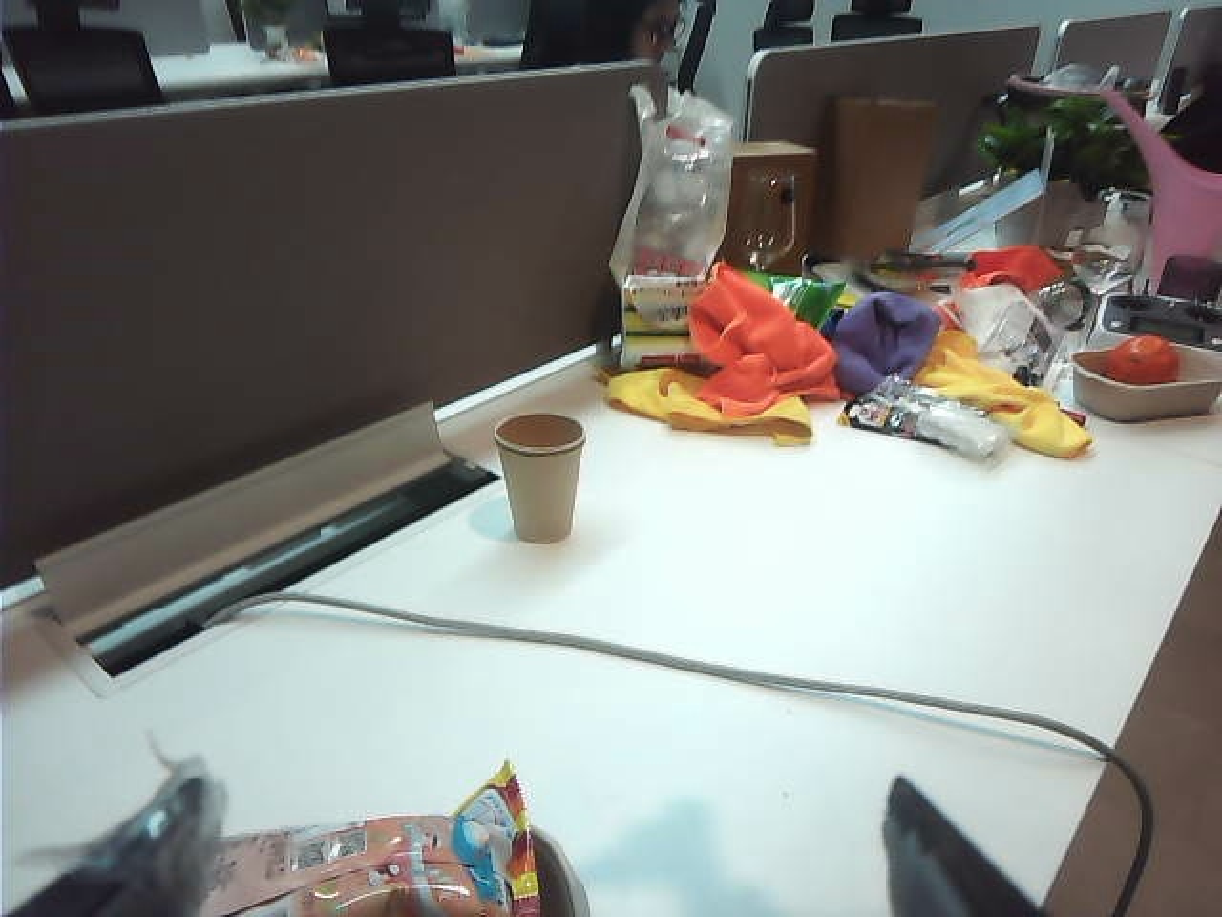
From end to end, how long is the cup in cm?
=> 11.5
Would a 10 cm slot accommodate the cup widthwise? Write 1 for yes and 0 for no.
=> 1
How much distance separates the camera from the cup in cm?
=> 72.7
